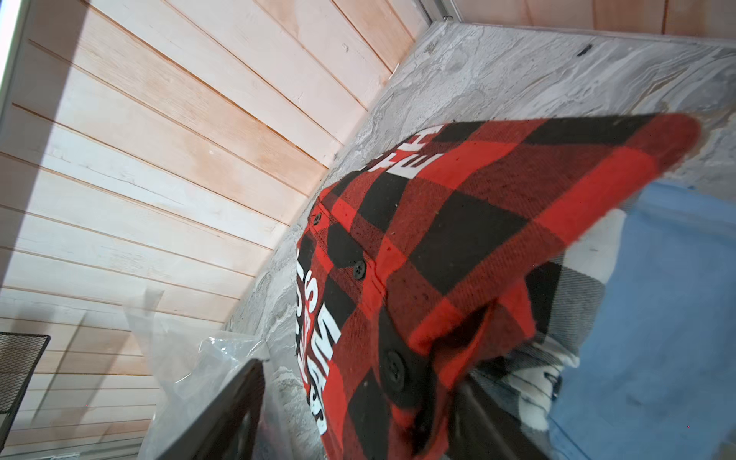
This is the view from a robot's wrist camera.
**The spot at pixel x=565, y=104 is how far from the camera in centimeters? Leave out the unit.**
21.9

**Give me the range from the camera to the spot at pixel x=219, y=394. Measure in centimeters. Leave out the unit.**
7.6

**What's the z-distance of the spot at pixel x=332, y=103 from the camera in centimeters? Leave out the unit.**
40.5

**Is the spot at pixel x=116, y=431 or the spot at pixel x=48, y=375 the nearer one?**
spot at pixel x=48, y=375

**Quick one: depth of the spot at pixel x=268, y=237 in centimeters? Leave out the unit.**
50.9

